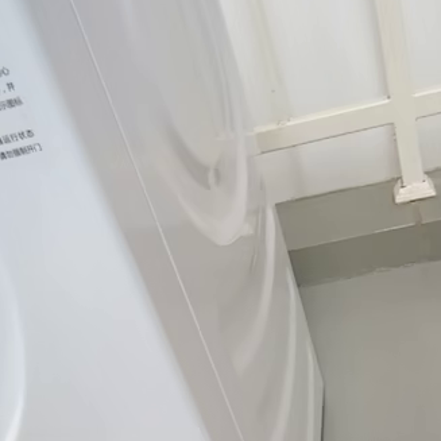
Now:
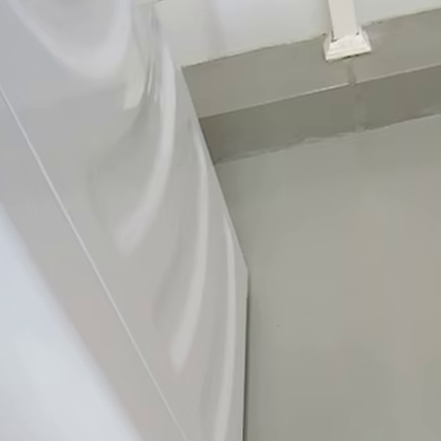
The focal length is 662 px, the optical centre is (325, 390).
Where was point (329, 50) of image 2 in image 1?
[399, 194]
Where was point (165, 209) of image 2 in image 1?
[264, 336]
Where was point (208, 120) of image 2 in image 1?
[295, 252]
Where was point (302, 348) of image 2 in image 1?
out of view
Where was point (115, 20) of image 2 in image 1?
[235, 192]
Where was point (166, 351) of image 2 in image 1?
out of view
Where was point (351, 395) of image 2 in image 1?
out of view
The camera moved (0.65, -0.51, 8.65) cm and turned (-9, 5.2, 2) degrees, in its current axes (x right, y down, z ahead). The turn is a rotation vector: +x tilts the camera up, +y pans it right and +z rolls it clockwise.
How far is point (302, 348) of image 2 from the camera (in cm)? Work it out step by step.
Match in image 1: out of view, so can't triangulate
Depth: about 66.4 cm
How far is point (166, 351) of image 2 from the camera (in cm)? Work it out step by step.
Match in image 1: out of view, so can't triangulate
Depth: about 42.1 cm
